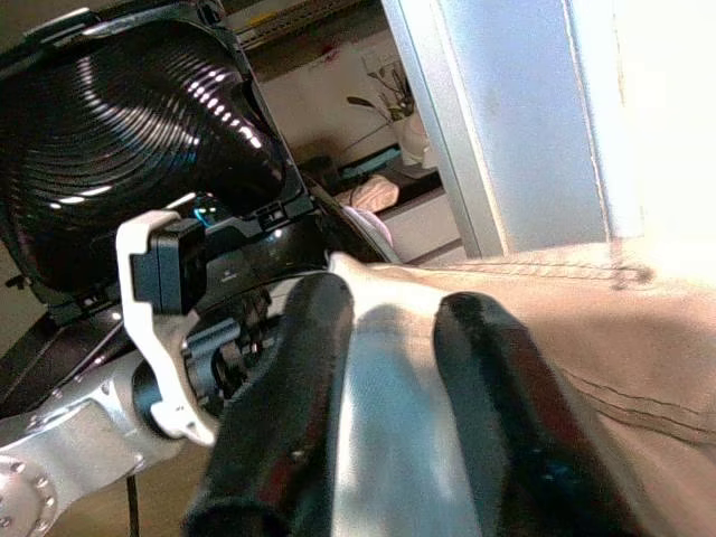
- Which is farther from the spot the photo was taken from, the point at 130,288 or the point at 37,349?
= point at 37,349
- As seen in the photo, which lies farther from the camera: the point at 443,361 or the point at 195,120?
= point at 195,120
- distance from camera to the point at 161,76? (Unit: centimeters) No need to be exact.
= 60
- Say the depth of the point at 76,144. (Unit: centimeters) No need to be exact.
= 60
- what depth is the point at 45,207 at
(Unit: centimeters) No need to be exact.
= 61
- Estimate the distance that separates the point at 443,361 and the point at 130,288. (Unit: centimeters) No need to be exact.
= 16
